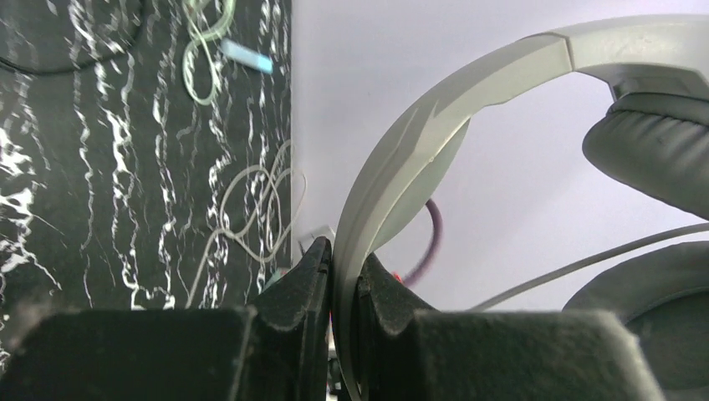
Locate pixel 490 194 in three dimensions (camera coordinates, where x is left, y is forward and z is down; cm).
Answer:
(-27.4, 69.5, -1.9)

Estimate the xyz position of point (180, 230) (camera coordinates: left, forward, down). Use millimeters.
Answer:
(220, 471, 35)

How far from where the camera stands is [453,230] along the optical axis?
0.720m

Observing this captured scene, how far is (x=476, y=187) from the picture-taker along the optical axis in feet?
2.302

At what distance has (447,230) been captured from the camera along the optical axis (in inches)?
28.49

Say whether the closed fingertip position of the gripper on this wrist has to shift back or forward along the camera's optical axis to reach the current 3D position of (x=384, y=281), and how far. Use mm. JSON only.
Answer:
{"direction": "back", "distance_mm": 52}

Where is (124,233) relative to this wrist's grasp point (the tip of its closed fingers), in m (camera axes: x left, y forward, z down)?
(0.243, 0.245, 0.015)

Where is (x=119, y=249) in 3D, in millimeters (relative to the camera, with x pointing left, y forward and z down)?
(248, 388, 49)

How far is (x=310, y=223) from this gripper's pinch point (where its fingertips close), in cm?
67.1

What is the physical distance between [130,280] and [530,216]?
25.62 inches

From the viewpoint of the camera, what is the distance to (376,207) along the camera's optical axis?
0.100 meters

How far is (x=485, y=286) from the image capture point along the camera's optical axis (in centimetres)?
70.8

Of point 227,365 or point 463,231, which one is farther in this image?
point 463,231

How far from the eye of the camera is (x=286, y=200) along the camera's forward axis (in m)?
0.744

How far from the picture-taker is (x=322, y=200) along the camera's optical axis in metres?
0.802

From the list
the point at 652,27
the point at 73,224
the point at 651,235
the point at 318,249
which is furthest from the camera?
the point at 651,235

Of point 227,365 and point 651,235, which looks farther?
point 651,235

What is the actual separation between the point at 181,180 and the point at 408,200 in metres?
0.430

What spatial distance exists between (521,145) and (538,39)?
64.0 centimetres

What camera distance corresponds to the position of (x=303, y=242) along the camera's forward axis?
81.5cm

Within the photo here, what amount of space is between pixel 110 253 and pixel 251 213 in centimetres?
26.2

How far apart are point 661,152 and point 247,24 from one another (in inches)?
24.63

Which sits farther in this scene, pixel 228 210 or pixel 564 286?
pixel 564 286

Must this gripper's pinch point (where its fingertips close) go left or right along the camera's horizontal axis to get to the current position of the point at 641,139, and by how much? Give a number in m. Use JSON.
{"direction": "right", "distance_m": 0.086}

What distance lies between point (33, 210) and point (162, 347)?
37.8cm

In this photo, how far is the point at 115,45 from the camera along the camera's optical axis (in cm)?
37.6

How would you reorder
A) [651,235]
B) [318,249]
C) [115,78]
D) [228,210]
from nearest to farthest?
1. [318,249]
2. [115,78]
3. [228,210]
4. [651,235]
